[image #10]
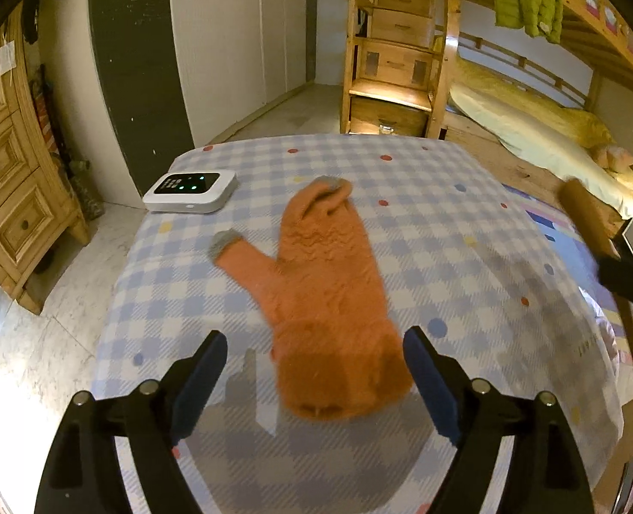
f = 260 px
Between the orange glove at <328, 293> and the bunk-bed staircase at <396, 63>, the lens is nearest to the orange glove.
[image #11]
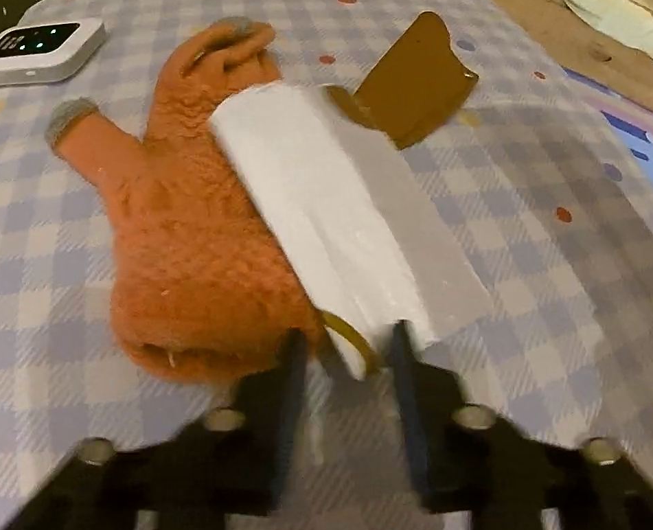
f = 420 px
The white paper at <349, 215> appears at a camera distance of 13.4 cm.
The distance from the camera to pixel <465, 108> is 21.7 cm.
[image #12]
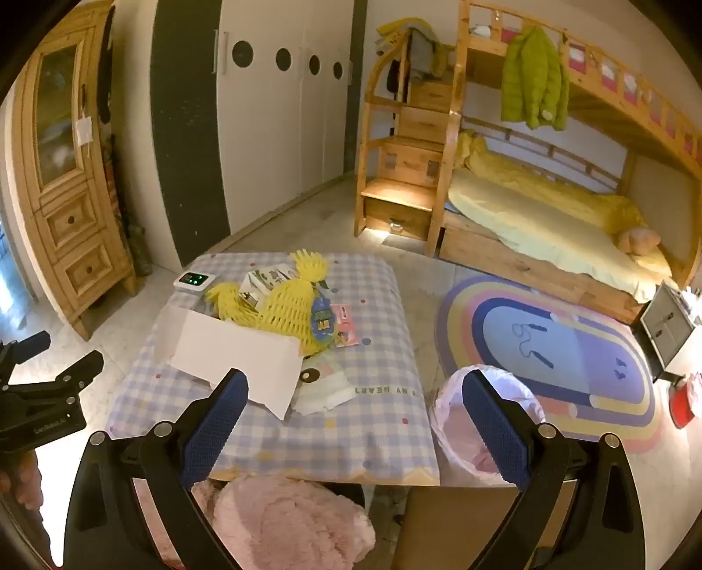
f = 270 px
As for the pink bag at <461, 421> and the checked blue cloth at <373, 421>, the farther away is the pink bag.
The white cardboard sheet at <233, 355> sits 28.4 cm from the camera.
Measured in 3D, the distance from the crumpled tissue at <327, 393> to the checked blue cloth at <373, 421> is 7.0 cm.
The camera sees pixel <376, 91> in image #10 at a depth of 110.3 cm.
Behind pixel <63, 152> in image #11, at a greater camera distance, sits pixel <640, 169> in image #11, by 6.2 cm.
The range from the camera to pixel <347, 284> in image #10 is 16.3 cm.
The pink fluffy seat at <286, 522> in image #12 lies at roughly 17.8 cm from the camera.
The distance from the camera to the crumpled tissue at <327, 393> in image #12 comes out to 33.5 cm.
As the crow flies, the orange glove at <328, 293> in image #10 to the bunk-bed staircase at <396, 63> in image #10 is 153.7 cm.
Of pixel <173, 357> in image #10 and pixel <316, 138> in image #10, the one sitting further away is pixel <316, 138> in image #10.
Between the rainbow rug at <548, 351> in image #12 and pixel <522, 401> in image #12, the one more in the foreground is pixel <522, 401> in image #12.
